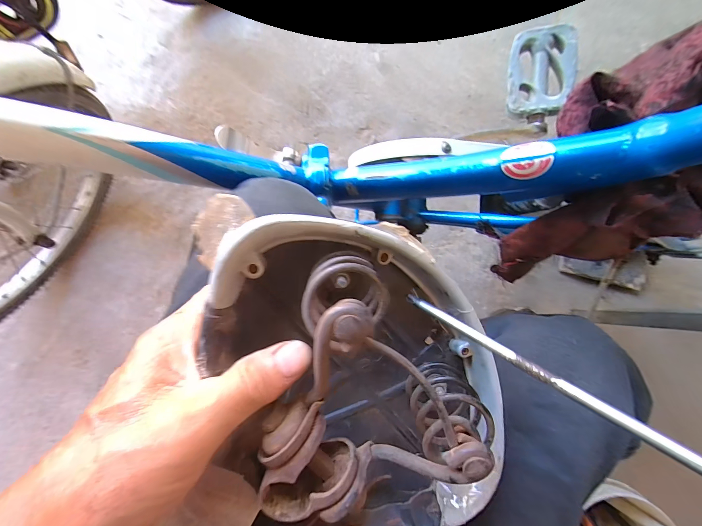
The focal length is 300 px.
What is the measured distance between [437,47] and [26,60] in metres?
0.867

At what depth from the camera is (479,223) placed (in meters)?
0.339

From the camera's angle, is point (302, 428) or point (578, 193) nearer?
point (302, 428)

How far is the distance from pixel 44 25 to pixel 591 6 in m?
1.423

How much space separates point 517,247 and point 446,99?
0.655 meters

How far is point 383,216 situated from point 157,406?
324 mm

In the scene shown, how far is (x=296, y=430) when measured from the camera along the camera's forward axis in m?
0.139

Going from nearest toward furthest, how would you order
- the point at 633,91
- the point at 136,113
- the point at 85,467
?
the point at 85,467
the point at 633,91
the point at 136,113

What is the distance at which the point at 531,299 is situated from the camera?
0.707 m

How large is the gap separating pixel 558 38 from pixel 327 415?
471 millimetres

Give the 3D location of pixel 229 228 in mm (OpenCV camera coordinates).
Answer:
(-60, -17, 149)

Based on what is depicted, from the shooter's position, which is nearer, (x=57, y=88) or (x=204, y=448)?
(x=204, y=448)

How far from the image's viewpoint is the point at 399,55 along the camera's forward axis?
0.821m

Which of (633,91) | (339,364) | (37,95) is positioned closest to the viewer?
(339,364)

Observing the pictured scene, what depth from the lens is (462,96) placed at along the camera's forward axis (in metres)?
0.811

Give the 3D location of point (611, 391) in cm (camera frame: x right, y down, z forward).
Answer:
(19.7, 9.7, 22.7)

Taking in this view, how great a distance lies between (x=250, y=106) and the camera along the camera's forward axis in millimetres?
772

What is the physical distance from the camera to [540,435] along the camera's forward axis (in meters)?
0.225

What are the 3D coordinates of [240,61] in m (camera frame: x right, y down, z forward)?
(-0.292, -0.535, 0.795)

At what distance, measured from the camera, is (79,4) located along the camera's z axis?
0.809 metres

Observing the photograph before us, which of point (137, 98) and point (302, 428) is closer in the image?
point (302, 428)

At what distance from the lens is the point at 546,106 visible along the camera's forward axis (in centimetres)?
35.4

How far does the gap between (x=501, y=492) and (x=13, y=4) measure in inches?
42.30
